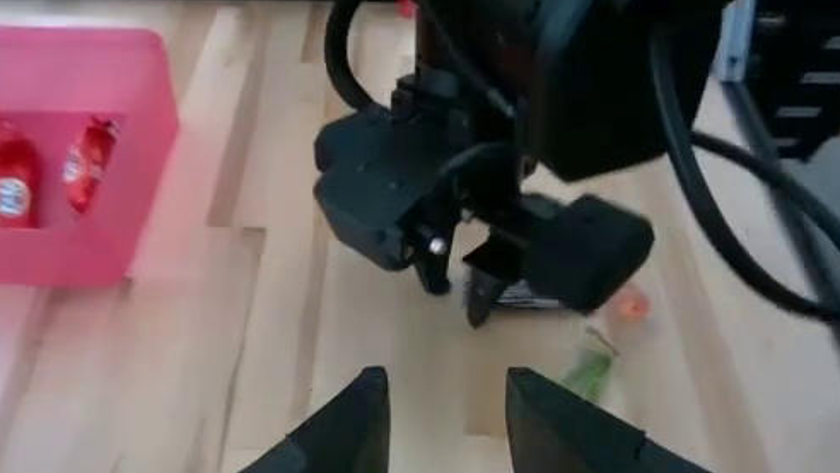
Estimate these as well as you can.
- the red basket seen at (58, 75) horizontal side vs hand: left
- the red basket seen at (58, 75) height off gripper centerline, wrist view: up by 2.7 inches
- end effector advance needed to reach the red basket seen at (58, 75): 13.8 inches
